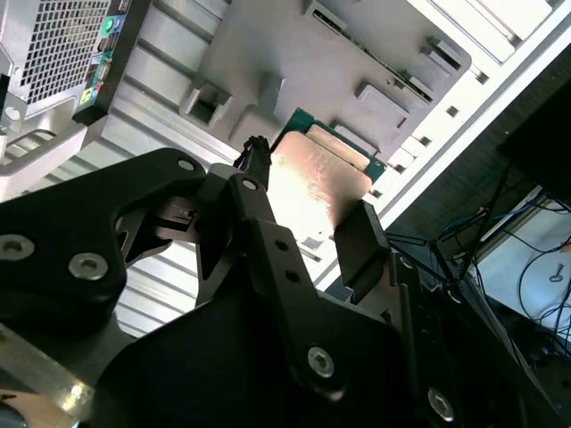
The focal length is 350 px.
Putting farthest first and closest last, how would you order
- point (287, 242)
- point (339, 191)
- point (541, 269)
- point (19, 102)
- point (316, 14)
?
point (541, 269)
point (316, 14)
point (19, 102)
point (339, 191)
point (287, 242)

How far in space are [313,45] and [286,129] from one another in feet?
0.75

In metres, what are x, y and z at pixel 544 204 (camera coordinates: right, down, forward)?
(0.902, -0.023, 1.211)

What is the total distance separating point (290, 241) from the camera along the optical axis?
9.3cm

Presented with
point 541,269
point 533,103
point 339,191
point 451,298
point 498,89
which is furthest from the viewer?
point 541,269

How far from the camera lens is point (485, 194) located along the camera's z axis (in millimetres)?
1353

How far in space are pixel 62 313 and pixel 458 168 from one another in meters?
1.42

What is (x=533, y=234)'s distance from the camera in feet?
4.19

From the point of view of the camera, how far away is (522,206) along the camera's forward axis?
108.6cm

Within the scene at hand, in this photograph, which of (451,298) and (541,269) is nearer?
(451,298)

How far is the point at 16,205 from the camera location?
70 mm

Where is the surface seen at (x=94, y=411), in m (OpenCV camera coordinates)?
(-0.029, 0.031, 0.054)

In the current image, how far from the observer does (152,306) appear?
53.0cm

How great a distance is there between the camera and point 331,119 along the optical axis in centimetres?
36.6

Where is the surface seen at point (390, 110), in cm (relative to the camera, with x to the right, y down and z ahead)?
(10.4, -10.0, 34.7)

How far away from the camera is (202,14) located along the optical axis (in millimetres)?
325

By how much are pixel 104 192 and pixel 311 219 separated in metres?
0.09

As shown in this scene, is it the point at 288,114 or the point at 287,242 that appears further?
the point at 288,114

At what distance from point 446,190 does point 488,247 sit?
268 mm

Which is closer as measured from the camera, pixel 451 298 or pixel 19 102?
pixel 451 298

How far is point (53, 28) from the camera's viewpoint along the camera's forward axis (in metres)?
0.22

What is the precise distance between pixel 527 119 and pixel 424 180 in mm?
1072

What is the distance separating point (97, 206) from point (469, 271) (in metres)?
1.29
